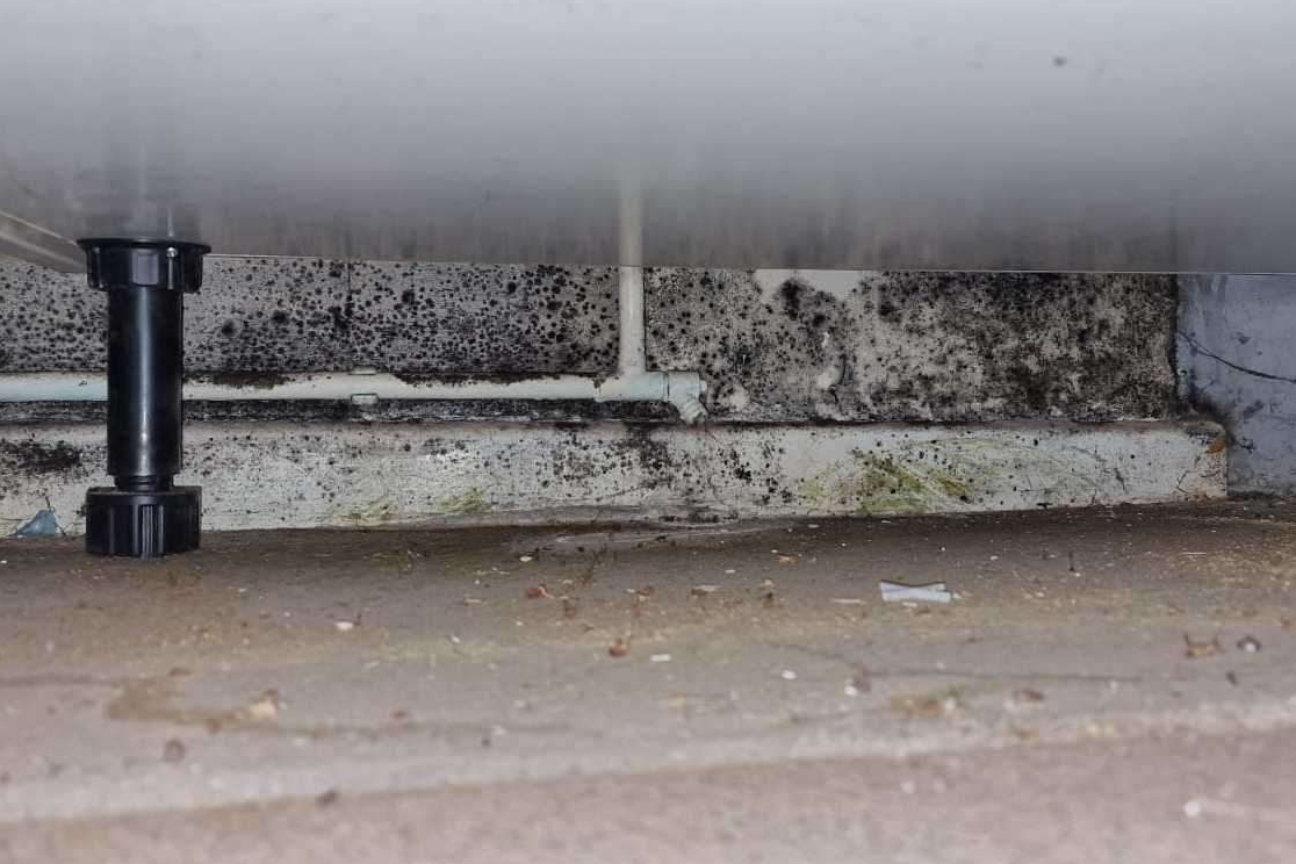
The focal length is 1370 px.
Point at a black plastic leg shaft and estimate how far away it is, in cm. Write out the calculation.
Pixel: (143, 397)
Endpoints: (143, 242), (143, 556)
Size in the image = 556 - 242 = 314 px
Real size ≈ 15.0 cm
Distance = focal length × real size / size in the image = 1370 × 15.0 / 314 = 65.4 cm
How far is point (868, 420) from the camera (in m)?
0.85
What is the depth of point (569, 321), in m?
0.82
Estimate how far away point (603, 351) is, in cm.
82.3
